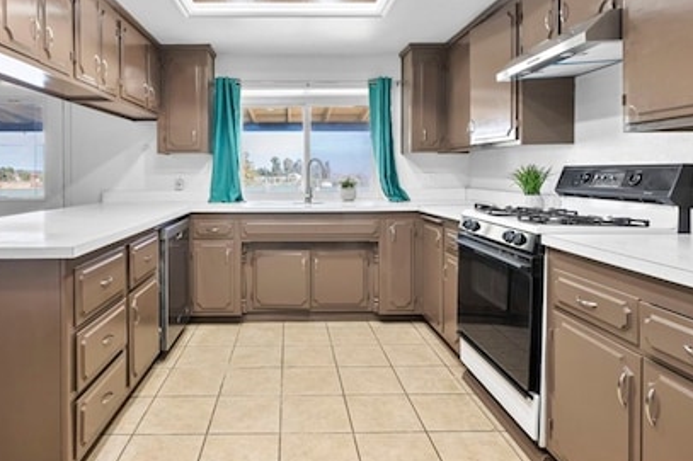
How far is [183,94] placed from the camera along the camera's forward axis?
366 cm

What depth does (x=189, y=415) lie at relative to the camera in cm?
227

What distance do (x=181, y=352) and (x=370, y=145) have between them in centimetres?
248

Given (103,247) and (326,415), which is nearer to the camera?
(103,247)

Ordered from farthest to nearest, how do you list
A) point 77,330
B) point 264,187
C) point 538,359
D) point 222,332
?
point 264,187 → point 222,332 → point 538,359 → point 77,330

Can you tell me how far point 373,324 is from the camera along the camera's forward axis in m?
3.74

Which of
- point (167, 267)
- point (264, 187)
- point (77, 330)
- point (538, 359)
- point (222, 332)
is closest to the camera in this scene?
point (77, 330)

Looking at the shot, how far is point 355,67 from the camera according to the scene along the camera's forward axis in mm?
4174

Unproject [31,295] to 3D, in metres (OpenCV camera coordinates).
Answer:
(-1.16, 0.24, 1.55)

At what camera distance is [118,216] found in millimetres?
2586

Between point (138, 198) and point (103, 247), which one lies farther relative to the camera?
point (138, 198)

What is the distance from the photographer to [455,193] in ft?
14.2

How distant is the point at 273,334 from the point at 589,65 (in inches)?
104

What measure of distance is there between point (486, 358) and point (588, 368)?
0.79 metres

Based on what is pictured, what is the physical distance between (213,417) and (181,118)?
2500 millimetres

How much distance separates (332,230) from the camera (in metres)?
3.64

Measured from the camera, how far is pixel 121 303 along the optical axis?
2125mm

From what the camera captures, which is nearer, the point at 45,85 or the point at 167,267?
the point at 45,85

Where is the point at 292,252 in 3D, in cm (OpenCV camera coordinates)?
(-46, 16, 363)

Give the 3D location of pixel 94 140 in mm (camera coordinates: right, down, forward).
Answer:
(-2306, -821, 3781)

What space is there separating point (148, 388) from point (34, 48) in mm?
1863

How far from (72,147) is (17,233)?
235cm

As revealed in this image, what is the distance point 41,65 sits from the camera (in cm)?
187
